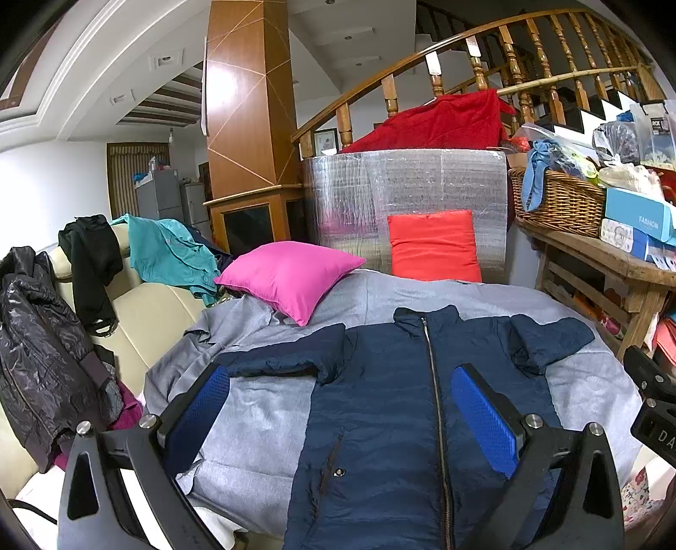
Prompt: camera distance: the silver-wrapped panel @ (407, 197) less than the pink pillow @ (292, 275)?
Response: no

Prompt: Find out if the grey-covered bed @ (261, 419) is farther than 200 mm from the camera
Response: yes

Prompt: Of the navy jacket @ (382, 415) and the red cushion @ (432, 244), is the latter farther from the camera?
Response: yes

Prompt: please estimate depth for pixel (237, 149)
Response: 107.5 cm

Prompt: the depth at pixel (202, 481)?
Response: 29.0 cm

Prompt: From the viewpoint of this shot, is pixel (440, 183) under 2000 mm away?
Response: yes

